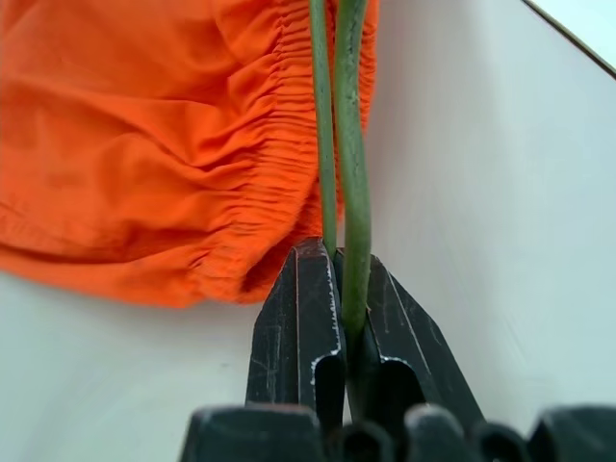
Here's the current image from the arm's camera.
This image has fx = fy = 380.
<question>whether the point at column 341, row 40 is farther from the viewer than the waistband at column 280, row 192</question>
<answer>no</answer>
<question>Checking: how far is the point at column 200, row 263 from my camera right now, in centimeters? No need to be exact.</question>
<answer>12</answer>
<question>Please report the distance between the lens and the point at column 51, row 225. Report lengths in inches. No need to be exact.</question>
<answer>6</answer>
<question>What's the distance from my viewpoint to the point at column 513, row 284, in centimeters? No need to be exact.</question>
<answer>14</answer>
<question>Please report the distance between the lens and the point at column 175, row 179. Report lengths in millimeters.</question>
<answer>131</answer>
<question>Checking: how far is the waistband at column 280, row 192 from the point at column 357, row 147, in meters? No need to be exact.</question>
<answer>0.06</answer>
